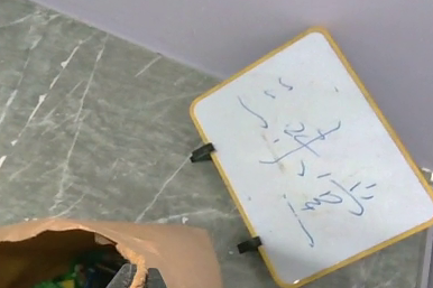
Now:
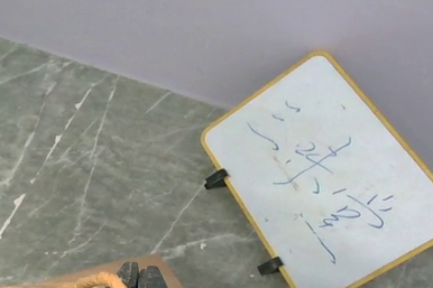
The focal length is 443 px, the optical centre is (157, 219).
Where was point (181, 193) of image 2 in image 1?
[165, 164]
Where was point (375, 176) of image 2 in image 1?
[360, 163]
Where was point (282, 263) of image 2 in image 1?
[261, 243]
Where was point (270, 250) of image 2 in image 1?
[251, 229]
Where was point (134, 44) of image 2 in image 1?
[126, 2]
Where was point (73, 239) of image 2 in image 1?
[54, 206]
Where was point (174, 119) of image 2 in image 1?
[163, 85]
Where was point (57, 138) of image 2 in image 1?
[41, 98]
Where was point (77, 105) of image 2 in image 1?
[64, 64]
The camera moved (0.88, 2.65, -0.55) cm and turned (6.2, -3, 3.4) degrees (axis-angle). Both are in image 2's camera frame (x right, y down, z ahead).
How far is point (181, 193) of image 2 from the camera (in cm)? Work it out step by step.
Same point in image 1: (165, 164)
Lens distortion: small
Without the rotation = (165, 164) rotated by (-6.2, 3, -3.4) degrees = (186, 211)
Parallax in y = 211 - 193 = 18 px
Pixels from centre = 211 - 219 = -8 px
Depth = (focal length × move down - pixels from centre × move ahead) / parallax = (443 × 2.65 - (-8) × (-0.55)) / 18 = (1173.95 - 4.4) / 18 = 1169.55 / 18 = 65.0 cm
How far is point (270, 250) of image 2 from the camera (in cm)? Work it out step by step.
Same point in image 1: (251, 229)
Lens distortion: small
Without the rotation = (251, 229) rotated by (-6.2, 3, -3.4) degrees = (278, 271)
Parallax in y = 271 - 250 = 21 px
Pixels from centre = 271 - 219 = 52 px
Depth = (focal length × move down - pixels from centre × move ahead) / parallax = (443 × 2.65 - 52 × (-0.55)) / 21 = (1173.95 - (-28.6)) / 21 = 1202.55 / 21 = 57.3 cm
